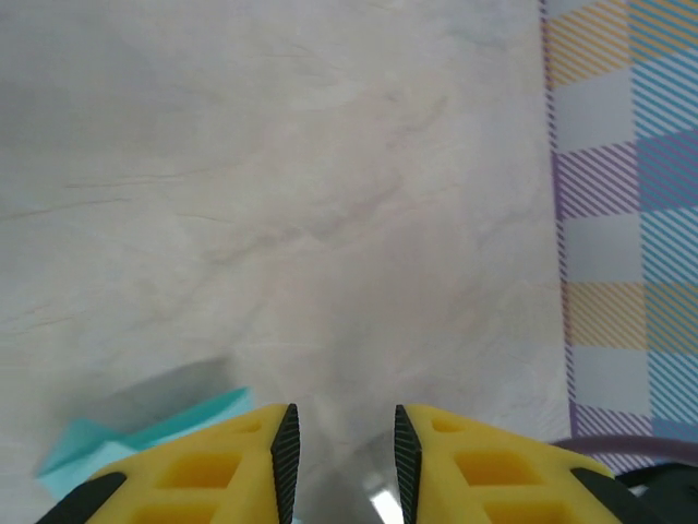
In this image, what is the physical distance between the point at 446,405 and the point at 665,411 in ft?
1.30

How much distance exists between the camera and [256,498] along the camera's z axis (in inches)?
2.28

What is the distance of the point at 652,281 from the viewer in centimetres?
52.5

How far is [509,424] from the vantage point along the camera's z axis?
41.2 cm

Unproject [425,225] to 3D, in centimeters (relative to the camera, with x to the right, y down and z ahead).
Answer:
(6.1, -2.8, 31.2)

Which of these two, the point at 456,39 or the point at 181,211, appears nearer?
the point at 181,211

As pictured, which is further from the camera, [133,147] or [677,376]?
[677,376]

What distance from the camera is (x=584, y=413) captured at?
0.60m

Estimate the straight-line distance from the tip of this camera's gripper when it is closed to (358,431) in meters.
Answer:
0.17

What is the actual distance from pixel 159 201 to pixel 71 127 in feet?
0.13

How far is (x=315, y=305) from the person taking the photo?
23.3 centimetres

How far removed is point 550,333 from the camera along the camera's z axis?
497 mm

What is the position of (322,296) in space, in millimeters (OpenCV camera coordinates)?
(-11, 18, 236)

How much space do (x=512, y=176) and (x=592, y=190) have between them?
0.20m

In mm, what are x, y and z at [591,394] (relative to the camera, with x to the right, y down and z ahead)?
(348, 183, 592)

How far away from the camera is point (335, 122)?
0.807 ft

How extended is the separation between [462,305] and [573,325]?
1.107 feet

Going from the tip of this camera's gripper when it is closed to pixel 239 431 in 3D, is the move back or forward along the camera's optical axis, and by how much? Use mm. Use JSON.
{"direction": "back", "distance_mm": 17}

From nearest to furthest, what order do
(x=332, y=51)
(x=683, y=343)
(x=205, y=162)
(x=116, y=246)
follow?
(x=116, y=246) < (x=205, y=162) < (x=332, y=51) < (x=683, y=343)

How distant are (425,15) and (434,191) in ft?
0.43

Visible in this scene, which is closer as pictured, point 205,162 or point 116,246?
point 116,246

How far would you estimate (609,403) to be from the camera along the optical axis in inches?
22.79

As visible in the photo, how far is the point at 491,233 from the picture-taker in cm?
39.2

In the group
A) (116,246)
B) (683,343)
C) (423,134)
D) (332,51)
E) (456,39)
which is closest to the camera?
(116,246)

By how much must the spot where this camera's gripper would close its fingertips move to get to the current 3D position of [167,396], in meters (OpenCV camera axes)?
(-0.072, 0.019, 0.080)

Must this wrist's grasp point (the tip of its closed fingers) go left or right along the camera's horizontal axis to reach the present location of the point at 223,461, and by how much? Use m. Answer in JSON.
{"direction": "left", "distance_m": 0.021}

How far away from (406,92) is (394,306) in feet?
0.49
